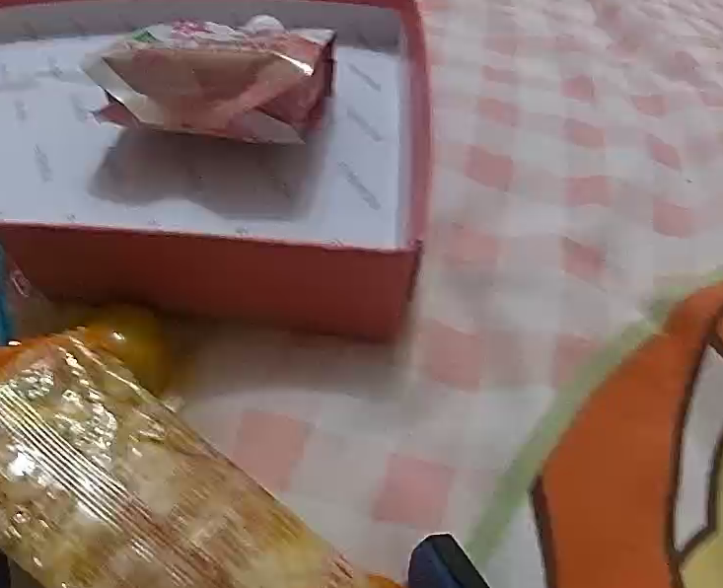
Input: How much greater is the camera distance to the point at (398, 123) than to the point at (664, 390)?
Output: 2.6 in
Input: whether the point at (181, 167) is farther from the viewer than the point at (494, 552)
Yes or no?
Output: yes
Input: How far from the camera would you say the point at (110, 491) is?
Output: 3.7 in
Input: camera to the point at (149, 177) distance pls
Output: 7.2 in
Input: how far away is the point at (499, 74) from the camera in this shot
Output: 9.7 in
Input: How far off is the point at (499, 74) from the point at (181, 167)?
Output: 5.6 in
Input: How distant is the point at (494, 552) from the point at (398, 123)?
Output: 5.8 in
